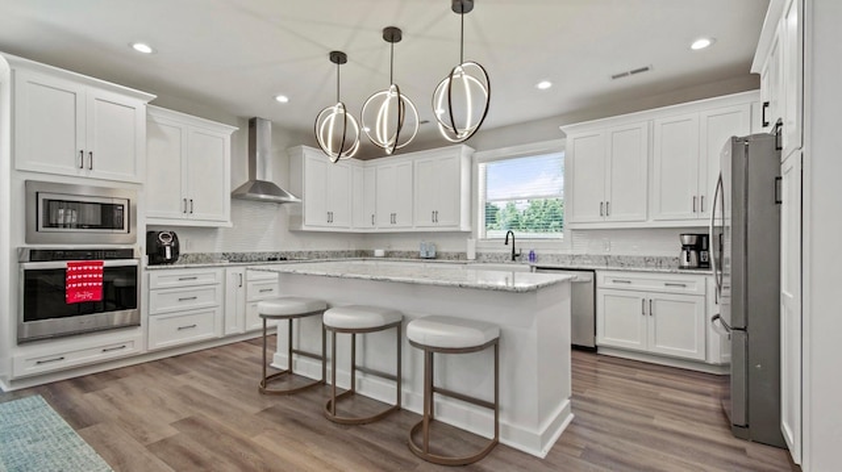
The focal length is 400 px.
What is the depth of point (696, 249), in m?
3.766
